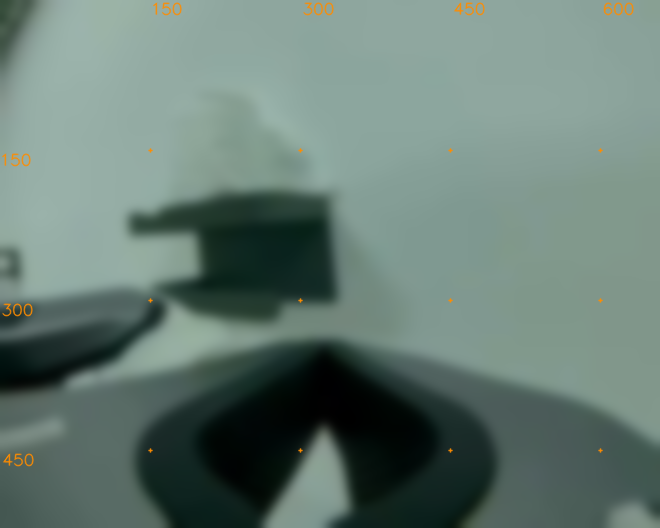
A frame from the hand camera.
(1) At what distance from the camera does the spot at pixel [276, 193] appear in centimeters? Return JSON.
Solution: {"value_cm": 17.8}
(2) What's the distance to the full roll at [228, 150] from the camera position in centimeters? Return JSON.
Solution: {"value_cm": 20.2}
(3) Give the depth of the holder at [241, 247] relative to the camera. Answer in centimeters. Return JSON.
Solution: {"value_cm": 29.0}
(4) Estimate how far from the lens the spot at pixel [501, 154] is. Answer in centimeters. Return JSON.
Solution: {"value_cm": 18.8}
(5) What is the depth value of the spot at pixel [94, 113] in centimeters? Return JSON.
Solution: {"value_cm": 40.0}
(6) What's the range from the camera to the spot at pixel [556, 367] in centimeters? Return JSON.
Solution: {"value_cm": 19.8}
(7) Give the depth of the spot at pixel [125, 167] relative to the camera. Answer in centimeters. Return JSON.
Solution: {"value_cm": 36.7}
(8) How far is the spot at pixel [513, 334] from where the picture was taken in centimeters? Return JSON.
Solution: {"value_cm": 20.8}
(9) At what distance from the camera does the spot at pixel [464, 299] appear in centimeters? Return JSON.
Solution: {"value_cm": 21.9}
